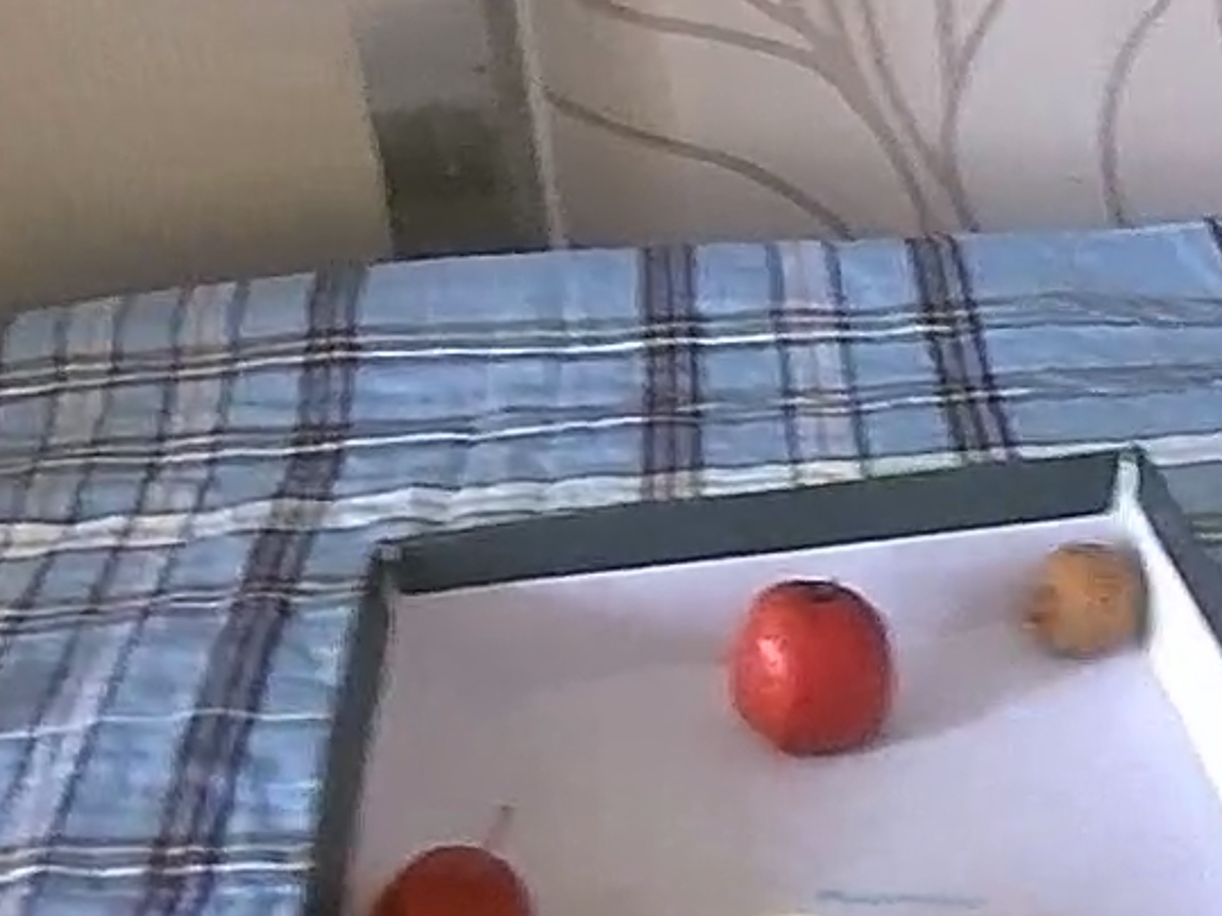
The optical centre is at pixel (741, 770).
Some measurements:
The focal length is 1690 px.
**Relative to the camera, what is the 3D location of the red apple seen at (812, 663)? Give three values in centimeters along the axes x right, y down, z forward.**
(0.4, 1.1, 33.6)

